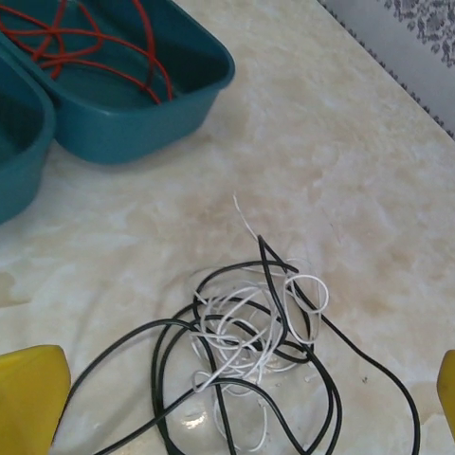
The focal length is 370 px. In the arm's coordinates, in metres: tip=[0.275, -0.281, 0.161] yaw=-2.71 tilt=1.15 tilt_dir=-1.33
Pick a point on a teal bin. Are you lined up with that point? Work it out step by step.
Teal bin: pixel (3, 111)
Going straight down, the gripper lands at: (149, 445)
Gap right in the image ≈ -0.137 m
Gap up in the image ≈ 0.188 m
Image right, in the arm's axes = (cos(yaw), sin(yaw)) = (cos(-2.71), sin(-2.71)) = (-0.908, -0.418)
Image up, in the arm's axes = (-sin(yaw), cos(yaw)) = (0.418, -0.908)
Move = gap right · image right + gap up · image up = -0.137 · (-0.908, -0.418) + 0.188 · (0.418, -0.908) = (0.203, -0.113) m
Target = tip + move = (0.275, -0.281) + (0.203, -0.113) = (0.478, -0.394) m
Length of the move = √(0.203² + (-0.113)²) = 0.232 m
Lined up (within 0.02 m)? 0.232 ≥ 0.02, so no
